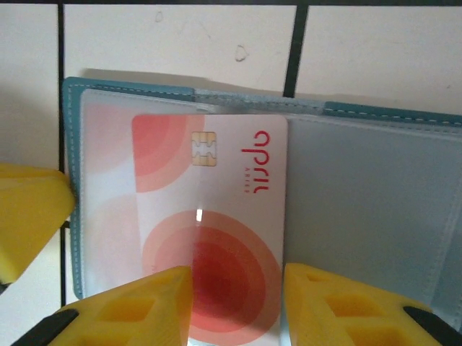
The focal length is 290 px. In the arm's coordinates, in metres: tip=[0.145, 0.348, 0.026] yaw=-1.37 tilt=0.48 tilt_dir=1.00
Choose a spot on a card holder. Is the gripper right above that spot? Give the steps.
Card holder: at (375, 188)
Going straight down, the gripper lands at: (240, 276)
Gap right in the picture ~ 0.041 m
Gap up in the picture ~ 0.030 m
Picture right, in the arm's axes = (cos(yaw), sin(yaw)) = (cos(-1.37), sin(-1.37)) = (0.199, -0.980)
Picture up, in the arm's axes = (-sin(yaw), cos(yaw)) = (0.980, 0.199)
Move = gap right * picture right + gap up * picture up = 0.041 * (0.199, -0.980) + 0.030 * (0.980, 0.199) = (0.038, -0.034) m
Target = tip + move = (0.145, 0.348) + (0.038, -0.034) = (0.183, 0.314) m
Distance to move = sqrt(0.038**2 + (-0.034)**2) = 0.051 m
Lined up (within 0.02 m)? 0.051 >= 0.02, so no
